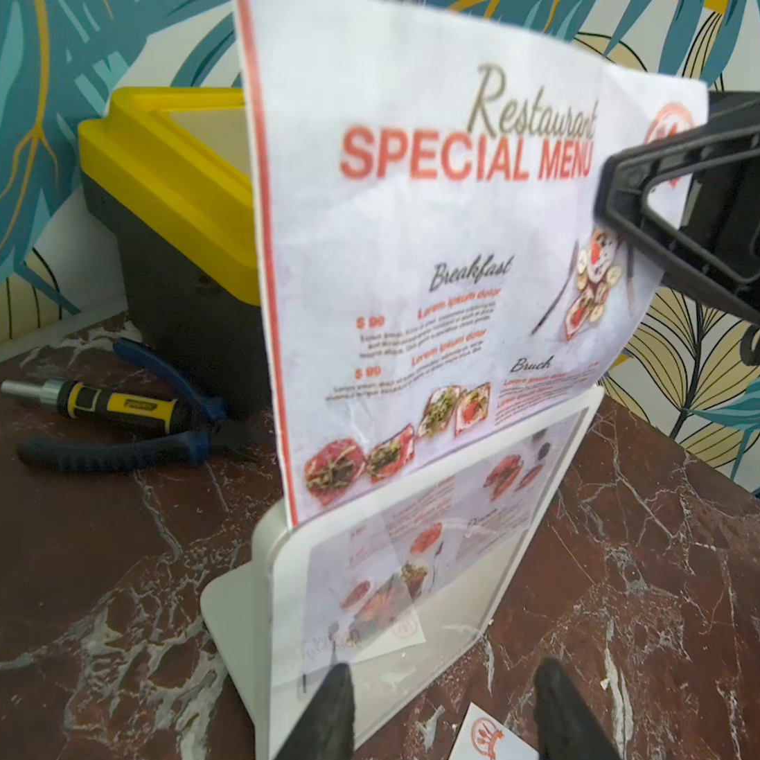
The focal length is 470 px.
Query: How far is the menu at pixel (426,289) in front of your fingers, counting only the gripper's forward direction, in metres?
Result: 0.050 metres forward.
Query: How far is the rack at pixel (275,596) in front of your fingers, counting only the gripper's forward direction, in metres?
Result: 0.031 metres forward.
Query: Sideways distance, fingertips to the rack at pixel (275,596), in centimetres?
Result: It's 4.7 centimetres to the left.
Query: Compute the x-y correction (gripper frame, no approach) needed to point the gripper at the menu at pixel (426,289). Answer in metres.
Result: It's 0.004 metres to the left and 0.063 metres up.
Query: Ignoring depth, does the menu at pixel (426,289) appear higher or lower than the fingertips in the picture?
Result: The menu at pixel (426,289) is higher in the picture.
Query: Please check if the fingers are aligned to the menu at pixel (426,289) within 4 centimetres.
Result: nope
